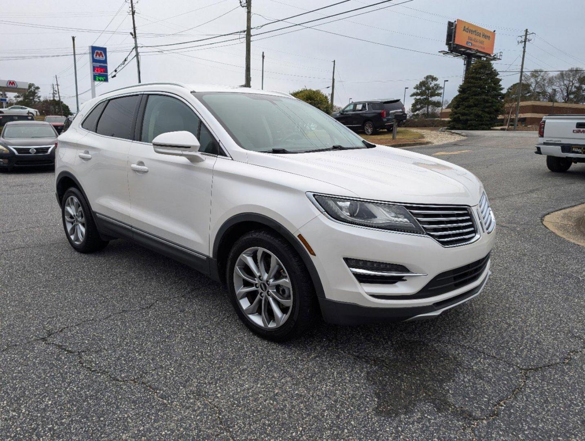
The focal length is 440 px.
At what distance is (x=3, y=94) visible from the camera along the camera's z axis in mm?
70562

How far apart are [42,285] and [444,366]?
351 centimetres

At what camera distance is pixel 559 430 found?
225 cm

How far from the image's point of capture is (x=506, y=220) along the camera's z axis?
665cm

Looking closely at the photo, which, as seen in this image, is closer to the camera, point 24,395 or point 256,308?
point 24,395

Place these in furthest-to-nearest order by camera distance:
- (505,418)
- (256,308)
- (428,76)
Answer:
(428,76)
(256,308)
(505,418)

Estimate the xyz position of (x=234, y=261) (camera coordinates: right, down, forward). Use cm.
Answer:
(-41, 29, 313)

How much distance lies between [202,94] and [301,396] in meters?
2.44

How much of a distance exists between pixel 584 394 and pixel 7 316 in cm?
400

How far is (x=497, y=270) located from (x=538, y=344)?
1.52 meters

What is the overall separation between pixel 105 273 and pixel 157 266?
501mm

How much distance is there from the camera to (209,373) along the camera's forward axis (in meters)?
2.72

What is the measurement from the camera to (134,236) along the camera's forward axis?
404 cm

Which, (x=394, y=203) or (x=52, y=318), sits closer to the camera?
(x=394, y=203)

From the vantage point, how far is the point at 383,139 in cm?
2141

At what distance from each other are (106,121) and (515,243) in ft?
16.1

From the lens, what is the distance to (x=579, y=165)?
12867 millimetres

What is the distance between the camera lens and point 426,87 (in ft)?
229

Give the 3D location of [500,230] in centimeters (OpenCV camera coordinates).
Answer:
(283, 14, 604)

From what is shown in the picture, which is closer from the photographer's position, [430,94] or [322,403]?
[322,403]

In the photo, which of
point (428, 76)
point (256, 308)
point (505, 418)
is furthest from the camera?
point (428, 76)

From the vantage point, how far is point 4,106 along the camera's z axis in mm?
59250

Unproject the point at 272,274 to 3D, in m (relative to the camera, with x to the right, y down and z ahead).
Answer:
(-0.13, 0.35, 2.90)
